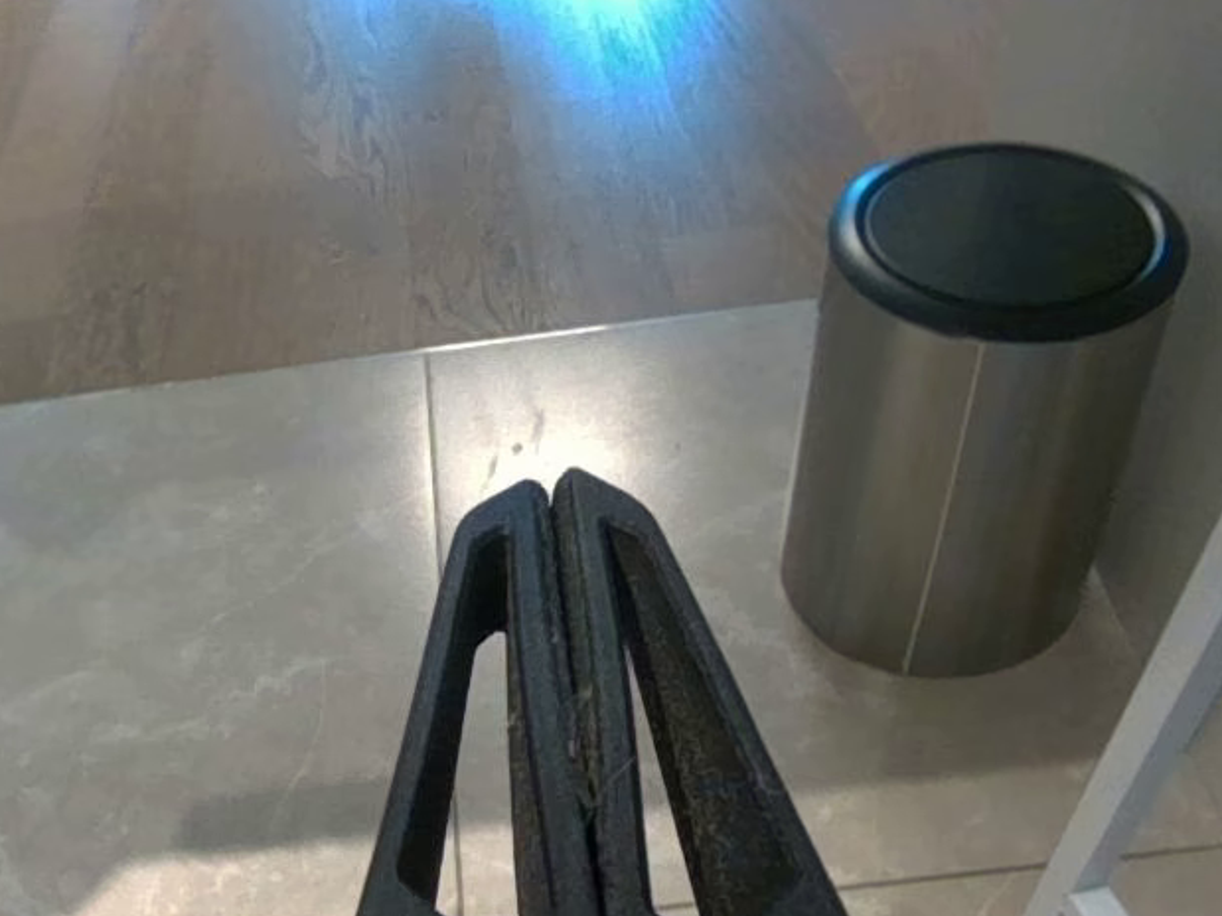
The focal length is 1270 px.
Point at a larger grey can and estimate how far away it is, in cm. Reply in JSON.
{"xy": [988, 407], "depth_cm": 73.9}
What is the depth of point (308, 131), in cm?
148.2
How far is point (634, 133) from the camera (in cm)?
140.3
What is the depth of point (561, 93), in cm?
147.7
